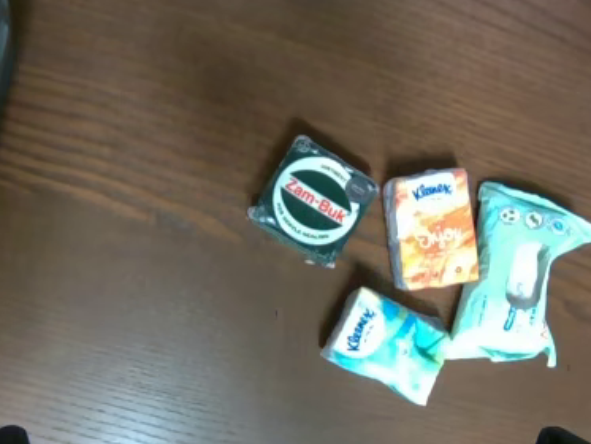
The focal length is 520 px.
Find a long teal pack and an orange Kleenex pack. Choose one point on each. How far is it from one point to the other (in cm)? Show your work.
Long teal pack: at (531, 230), depth: about 33.5 cm
Orange Kleenex pack: at (428, 210), depth: about 32.8 cm
Gap across the image: about 7.1 cm
Depth gap = 33.5 - 32.8 = 0.7 cm
Total distance = sqrt(gap across the image^2 + depth gap^2) = sqrt(7.1^2 + 0.7^2) = 7.1 cm
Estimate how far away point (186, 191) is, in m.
0.337
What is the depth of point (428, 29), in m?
0.358
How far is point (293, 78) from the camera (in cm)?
34.6
